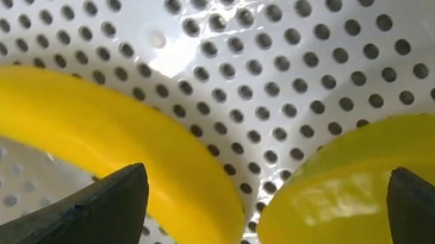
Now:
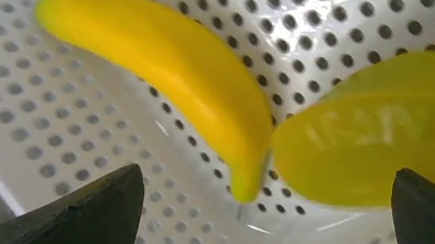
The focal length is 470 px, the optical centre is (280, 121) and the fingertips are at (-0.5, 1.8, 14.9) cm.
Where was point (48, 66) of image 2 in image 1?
out of view
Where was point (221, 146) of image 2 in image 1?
[181, 234]
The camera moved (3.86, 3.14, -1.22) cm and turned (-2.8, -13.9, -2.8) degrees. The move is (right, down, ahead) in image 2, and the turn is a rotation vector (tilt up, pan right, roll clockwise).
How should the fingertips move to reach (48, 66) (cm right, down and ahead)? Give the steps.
In image 1: out of view, so can't triangulate
Depth ≈ 26.0 cm
Right of the camera ≈ -13.0 cm
Down from the camera ≈ -3.1 cm
Offset = (right, down, depth) - fingertips = (-13.0, -3.1, 26.0) - (-0.5, 1.8, 14.9) = (-12.5, -4.9, 11.1) cm
Between the fingers? no
